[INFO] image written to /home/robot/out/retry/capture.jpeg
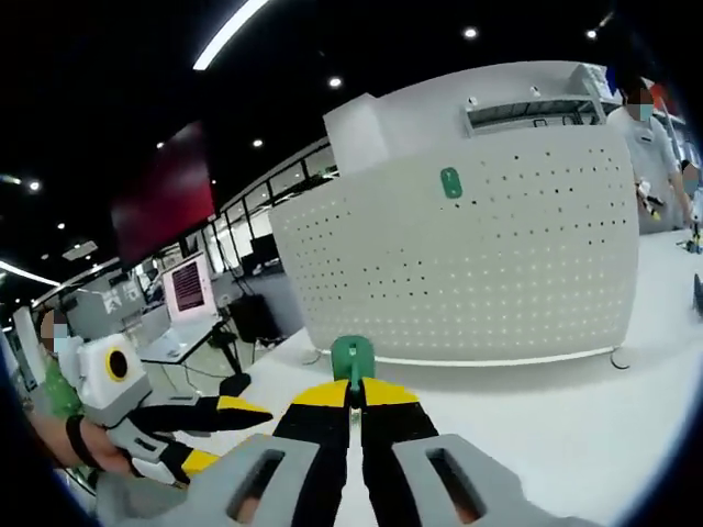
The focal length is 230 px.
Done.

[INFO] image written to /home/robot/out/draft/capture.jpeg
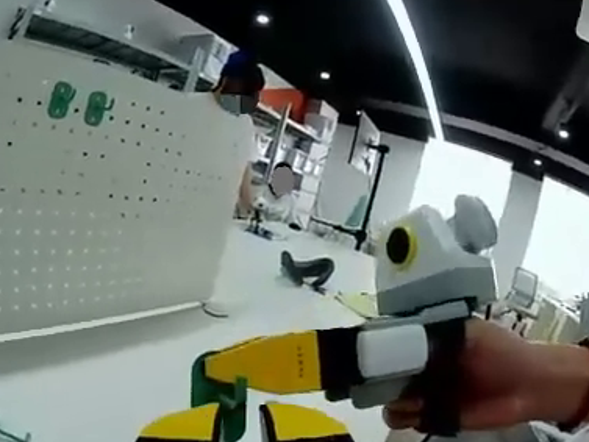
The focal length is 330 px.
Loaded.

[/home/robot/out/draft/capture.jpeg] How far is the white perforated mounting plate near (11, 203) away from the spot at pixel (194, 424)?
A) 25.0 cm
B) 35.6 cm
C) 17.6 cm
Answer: B
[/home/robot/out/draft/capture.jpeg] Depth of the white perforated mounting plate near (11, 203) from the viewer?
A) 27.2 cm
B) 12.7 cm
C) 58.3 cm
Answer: A
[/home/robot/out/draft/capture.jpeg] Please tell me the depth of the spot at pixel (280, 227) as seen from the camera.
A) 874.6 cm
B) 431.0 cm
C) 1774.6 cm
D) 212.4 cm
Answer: D
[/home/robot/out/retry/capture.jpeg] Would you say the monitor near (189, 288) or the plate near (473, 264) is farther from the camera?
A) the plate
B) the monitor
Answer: B
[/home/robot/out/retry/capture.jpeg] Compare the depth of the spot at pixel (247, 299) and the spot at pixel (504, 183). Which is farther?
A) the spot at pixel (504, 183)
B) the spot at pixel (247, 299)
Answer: B
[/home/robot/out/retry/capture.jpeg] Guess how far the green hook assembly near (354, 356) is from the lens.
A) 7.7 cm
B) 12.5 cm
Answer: B
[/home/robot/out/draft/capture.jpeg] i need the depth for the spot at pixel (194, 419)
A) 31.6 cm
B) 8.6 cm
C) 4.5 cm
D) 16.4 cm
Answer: B
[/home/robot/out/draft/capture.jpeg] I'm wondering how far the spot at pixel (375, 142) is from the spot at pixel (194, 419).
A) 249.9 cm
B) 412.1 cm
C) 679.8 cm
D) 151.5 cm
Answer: A
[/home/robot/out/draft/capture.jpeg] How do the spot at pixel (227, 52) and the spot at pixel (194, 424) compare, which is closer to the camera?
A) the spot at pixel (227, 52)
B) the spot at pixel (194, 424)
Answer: B
